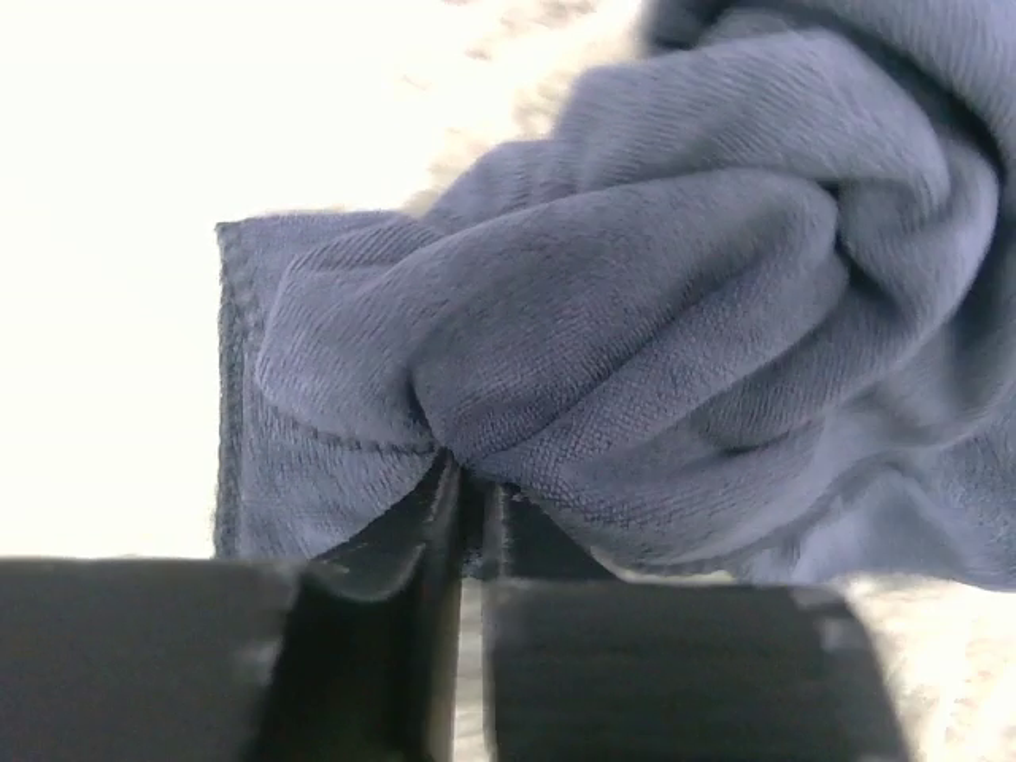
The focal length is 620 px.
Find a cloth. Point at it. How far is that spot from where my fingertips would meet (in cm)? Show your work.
Where the fingertips would meet: at (481, 459), depth ≈ 14.9 cm
Cloth: at (710, 316), depth ≈ 11.4 cm
Forward = object depth - fingertip depth = 11.4 - 14.9 = -3.5 cm
Right of the fingertips ≈ 4.4 cm
Down from the fingertips ≈ -3.0 cm
Distance = sqrt(forward^2 + right^2 + down^2) = sqrt((-3.5)^2 + 4.4^2 + (-3.0)^2) = 6.4 cm
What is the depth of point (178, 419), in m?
0.14
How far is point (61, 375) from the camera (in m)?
0.14
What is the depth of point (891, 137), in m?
0.11
